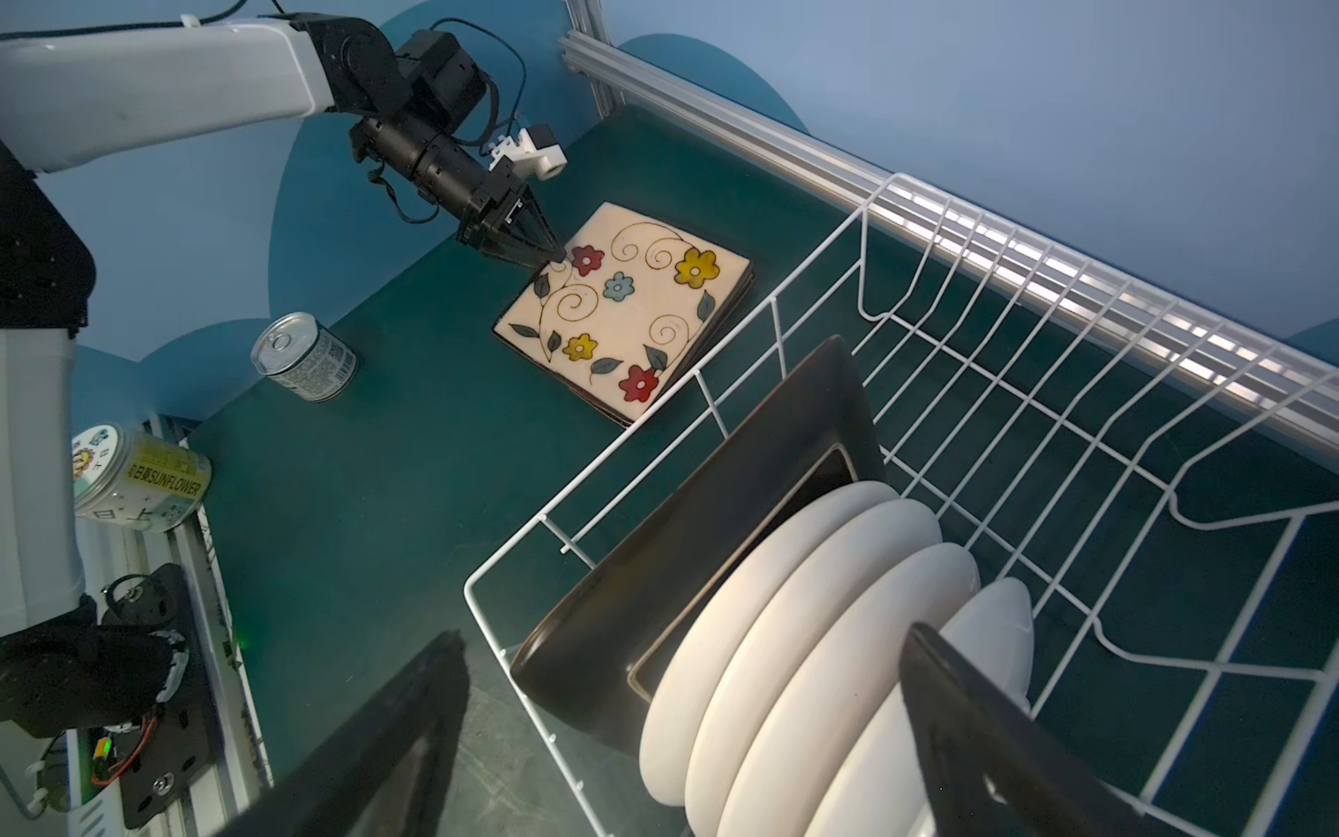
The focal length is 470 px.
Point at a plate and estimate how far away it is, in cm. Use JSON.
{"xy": [727, 617], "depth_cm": 19.9}
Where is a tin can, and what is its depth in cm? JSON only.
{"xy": [304, 358], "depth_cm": 50.7}
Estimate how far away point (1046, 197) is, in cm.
38.5
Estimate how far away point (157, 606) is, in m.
0.445
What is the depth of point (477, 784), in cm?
34.6
